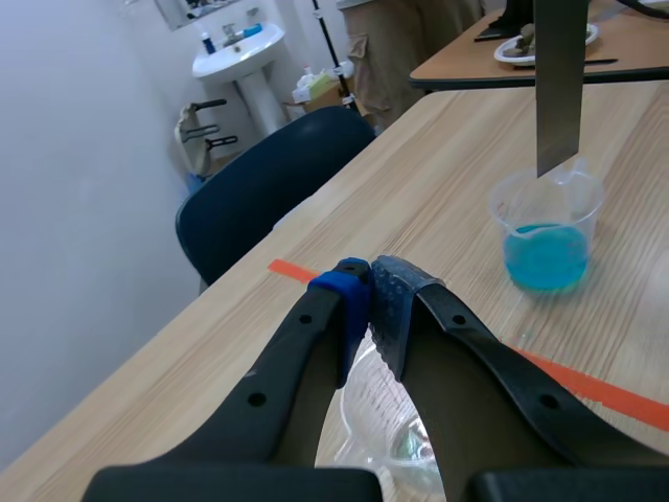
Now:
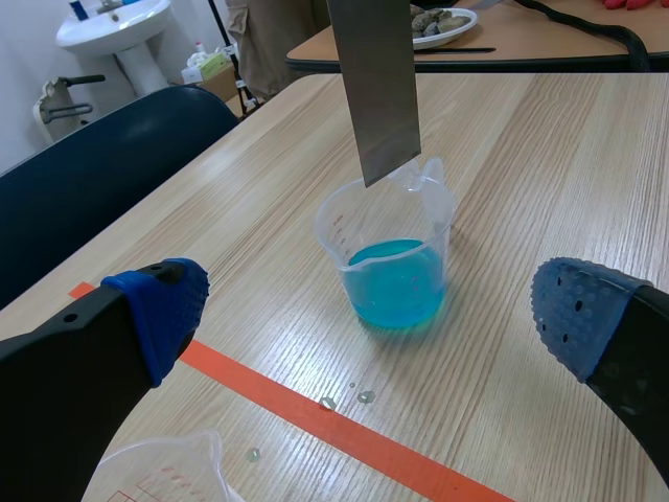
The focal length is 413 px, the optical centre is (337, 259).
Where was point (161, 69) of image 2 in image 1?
[273, 91]
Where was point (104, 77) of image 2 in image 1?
[225, 101]
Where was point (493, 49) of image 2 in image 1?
[616, 60]
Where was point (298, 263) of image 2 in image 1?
[454, 243]
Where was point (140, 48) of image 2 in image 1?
[257, 74]
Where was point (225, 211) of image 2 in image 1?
[382, 206]
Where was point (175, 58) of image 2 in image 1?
[285, 80]
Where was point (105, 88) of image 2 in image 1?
[226, 110]
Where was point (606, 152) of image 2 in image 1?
out of view
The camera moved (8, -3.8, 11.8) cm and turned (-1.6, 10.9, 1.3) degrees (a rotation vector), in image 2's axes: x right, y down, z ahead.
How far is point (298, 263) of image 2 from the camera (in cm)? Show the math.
Same point in image 1: (454, 243)
Lens distortion: small
Without the rotation = (454, 243) rotated by (1.6, -10.9, -1.3) degrees = (372, 230)
Parallax in x = 372 - 298 = 74 px
Pixels from centre = 372 - 337 = 35 px
Depth = (focal length × move right - pixels from centre × move ahead) / parallax = (413 × 8 - 35 × 11.8) / 74 = (3304 - 413) / 74 = 2891 / 74 = 39.1 cm
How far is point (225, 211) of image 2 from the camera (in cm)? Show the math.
Same point in image 1: (382, 206)
Lens distortion: small
Without the rotation = (382, 206) rotated by (1.6, -10.9, -1.3) degrees = (302, 194)
Parallax in x = 302 - 225 = 77 px
Pixels from centre = 302 - 337 = -35 px
Depth = (focal length × move right - pixels from centre × move ahead) / parallax = (413 × 8 - (-35) × 11.8) / 77 = (3304 - (-413)) / 77 = 3717 / 77 = 48.3 cm
